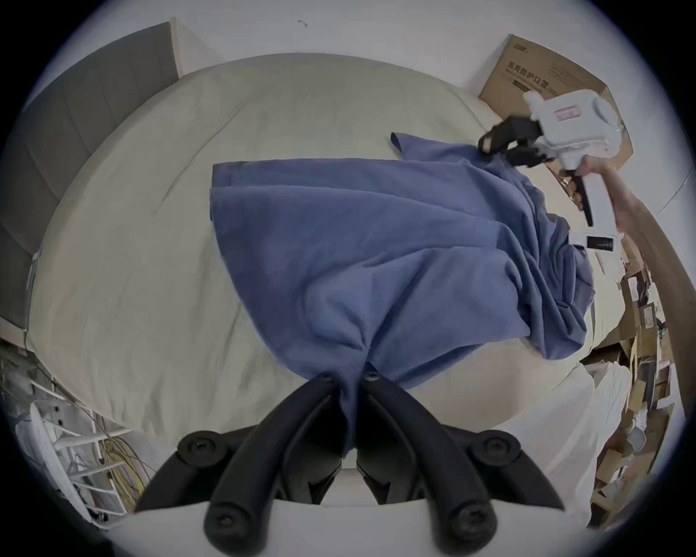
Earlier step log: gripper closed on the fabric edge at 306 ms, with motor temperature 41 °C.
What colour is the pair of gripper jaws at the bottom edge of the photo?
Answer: The gripper jaws at the bottom edge are black.
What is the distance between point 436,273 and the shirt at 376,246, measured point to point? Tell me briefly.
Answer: The distance is about 47 millimeters.
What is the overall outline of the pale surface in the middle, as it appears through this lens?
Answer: Rounded, roughly oval
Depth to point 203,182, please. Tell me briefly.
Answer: It's roughly 155 millimeters from the lens.
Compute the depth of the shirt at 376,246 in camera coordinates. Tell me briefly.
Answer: 144 millimeters or so.
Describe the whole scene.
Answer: A crumpled blue cloth lies on a pale, fabric-covered surface, with one part of it held between dark gripper jaws at the bottom. At the upper right, a person's hand holds a white device with a dark gripper that reaches the cloth. Cardboard boxes are on the right, and a grey panelled piece stands at the left.
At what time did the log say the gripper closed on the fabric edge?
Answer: 306 ms
